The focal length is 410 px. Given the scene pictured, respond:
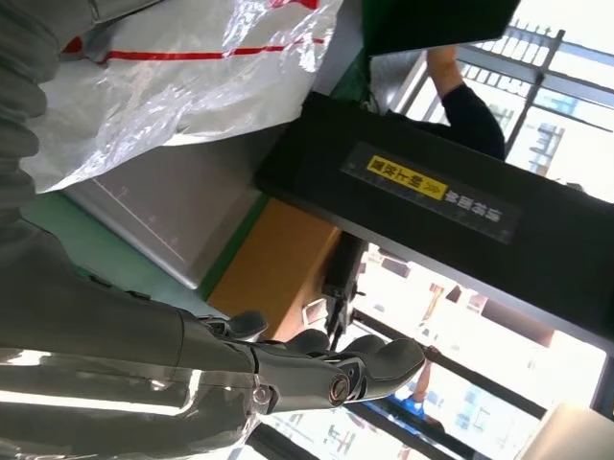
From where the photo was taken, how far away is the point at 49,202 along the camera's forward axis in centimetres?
29.7

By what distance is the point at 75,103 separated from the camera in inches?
6.99

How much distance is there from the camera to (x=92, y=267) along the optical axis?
37.5cm

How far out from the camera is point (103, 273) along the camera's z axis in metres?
0.391
